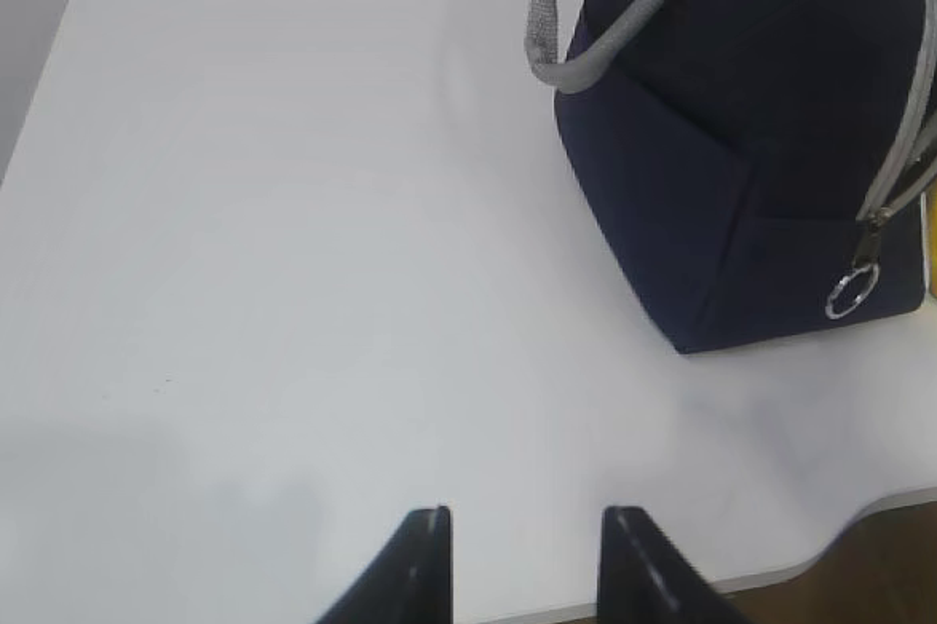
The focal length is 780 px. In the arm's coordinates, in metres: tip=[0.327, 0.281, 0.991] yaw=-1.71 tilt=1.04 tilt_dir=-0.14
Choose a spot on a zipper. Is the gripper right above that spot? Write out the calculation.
Zipper: pixel (881, 203)
Where the gripper would land: below the picture
Gap right in the picture ≈ 0.151 m
Gap up in the picture ≈ 0.206 m
Picture right, in the arm's axes = (cos(yaw), sin(yaw)) = (cos(-1.71), sin(-1.71)) = (-0.139, -0.990)
Picture up, in the arm's axes = (-sin(yaw), cos(yaw)) = (0.990, -0.139)
Move = gap right * picture right + gap up * picture up = 0.151 * (-0.139, -0.990) + 0.206 * (0.990, -0.139) = (0.183, -0.178) m
Target = tip + move = (0.327, 0.281) + (0.183, -0.178) = (0.510, 0.103) m
Distance to move = sqrt(0.183^2 + (-0.178)^2) = 0.255 m
Lined up (within 0.02 m)? 0.255 >= 0.02, so no
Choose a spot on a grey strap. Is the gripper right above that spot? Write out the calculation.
Grey strap: pixel (572, 75)
Where the gripper would land: below the picture
Gap right in the picture ≈ 0.024 m
Gap up in the picture ≈ 0.275 m
Picture right, in the arm's axes = (cos(yaw), sin(yaw)) = (cos(-1.71), sin(-1.71)) = (-0.139, -0.990)
Picture up, in the arm's axes = (-sin(yaw), cos(yaw)) = (0.990, -0.139)
Move = gap right * picture right + gap up * picture up = 0.024 * (-0.139, -0.990) + 0.275 * (0.990, -0.139) = (0.269, -0.062) m
Target = tip + move = (0.327, 0.281) + (0.269, -0.062) = (0.596, 0.219) m
Distance to move = sqrt(0.269^2 + (-0.062)^2) = 0.276 m
Lined up (within 0.02 m)? 0.276 >= 0.02, so no
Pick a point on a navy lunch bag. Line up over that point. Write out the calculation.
Navy lunch bag: pixel (757, 144)
Where the gripper would land: below the picture
Gap right in the picture ≈ 0.094 m
Gap up in the picture ≈ 0.212 m
Picture right, in the arm's axes = (cos(yaw), sin(yaw)) = (cos(-1.71), sin(-1.71)) = (-0.139, -0.990)
Picture up, in the arm's axes = (-sin(yaw), cos(yaw)) = (0.990, -0.139)
Move = gap right * picture right + gap up * picture up = 0.094 * (-0.139, -0.990) + 0.212 * (0.990, -0.139) = (0.197, -0.123) m
Target = tip + move = (0.327, 0.281) + (0.197, -0.123) = (0.524, 0.158) m
Distance to move = sqrt(0.197^2 + (-0.123)^2) = 0.232 m
Lined up before the move (within 0.02 m)? 0.232 >= 0.02, so no
